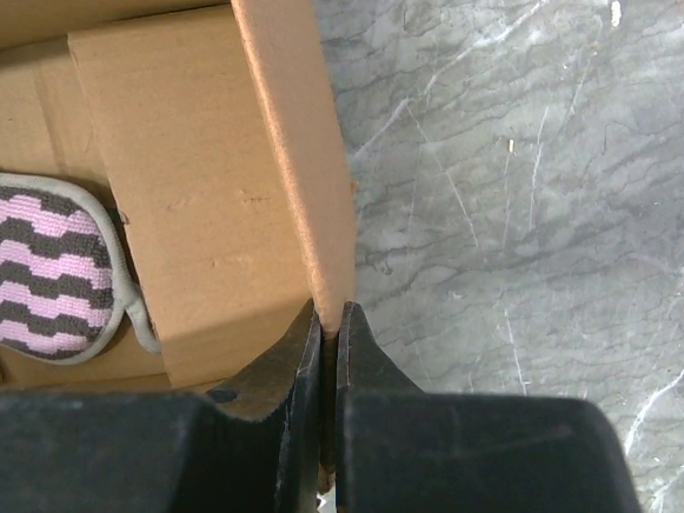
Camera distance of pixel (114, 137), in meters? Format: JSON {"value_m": 0.18}
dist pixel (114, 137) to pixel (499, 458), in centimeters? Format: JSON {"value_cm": 19}
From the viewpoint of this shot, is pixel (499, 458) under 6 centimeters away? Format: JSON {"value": true}
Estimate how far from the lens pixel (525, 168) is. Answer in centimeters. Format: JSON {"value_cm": 19}
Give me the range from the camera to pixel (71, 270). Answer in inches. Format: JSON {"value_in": 8}
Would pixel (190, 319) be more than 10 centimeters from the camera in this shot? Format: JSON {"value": true}
